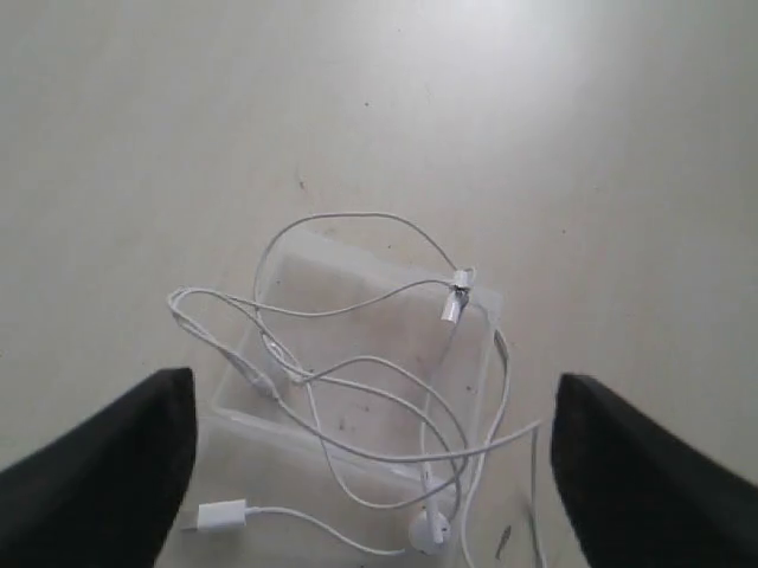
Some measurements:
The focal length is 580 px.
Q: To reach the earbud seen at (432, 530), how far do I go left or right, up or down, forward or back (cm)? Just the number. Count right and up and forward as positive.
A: +2.1, -11.6, +8.4
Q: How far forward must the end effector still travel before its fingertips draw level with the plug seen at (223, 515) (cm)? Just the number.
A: 8.0
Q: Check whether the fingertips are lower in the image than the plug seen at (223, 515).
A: no
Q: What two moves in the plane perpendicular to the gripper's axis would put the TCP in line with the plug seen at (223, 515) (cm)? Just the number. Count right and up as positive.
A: -6.2, -10.5
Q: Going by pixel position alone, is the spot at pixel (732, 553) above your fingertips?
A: no
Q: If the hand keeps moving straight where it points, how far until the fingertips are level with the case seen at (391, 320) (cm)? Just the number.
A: 15.4
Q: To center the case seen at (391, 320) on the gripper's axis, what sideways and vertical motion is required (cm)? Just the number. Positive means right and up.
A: +0.5, -5.6
